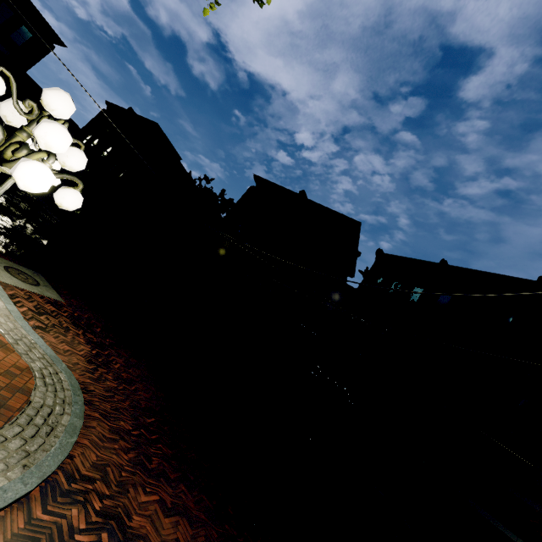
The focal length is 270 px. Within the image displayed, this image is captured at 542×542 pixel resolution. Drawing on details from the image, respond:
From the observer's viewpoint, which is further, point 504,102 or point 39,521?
point 504,102

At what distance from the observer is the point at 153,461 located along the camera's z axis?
5.38 m

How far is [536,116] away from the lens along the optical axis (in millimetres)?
70000

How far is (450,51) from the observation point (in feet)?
261

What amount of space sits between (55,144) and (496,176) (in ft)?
329

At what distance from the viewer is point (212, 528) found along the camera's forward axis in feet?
15.9

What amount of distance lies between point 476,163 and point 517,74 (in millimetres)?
22669

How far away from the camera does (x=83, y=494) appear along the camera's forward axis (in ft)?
12.4

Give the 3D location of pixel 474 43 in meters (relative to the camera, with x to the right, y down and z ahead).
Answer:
(57.21, -63.87, 76.12)

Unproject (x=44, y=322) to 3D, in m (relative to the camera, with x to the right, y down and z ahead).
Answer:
(-6.05, 1.37, 7.24)

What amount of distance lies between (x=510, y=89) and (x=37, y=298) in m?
109

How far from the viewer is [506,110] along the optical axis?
73750 millimetres

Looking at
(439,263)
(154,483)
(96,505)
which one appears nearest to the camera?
(96,505)

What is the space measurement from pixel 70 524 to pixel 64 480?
2.09 feet

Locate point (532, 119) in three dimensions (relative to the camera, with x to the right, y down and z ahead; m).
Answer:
(67.97, -39.33, 70.50)

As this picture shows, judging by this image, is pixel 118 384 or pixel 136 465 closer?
pixel 136 465

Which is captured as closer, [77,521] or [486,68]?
[77,521]

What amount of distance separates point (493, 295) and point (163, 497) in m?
5.94

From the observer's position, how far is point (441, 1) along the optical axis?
256 ft

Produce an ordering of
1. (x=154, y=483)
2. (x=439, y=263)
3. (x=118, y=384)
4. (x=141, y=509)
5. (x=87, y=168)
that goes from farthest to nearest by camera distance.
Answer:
(x=87, y=168), (x=439, y=263), (x=118, y=384), (x=154, y=483), (x=141, y=509)

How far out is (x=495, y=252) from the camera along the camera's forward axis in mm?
73188

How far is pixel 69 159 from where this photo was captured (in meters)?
2.63

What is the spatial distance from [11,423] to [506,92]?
10965cm
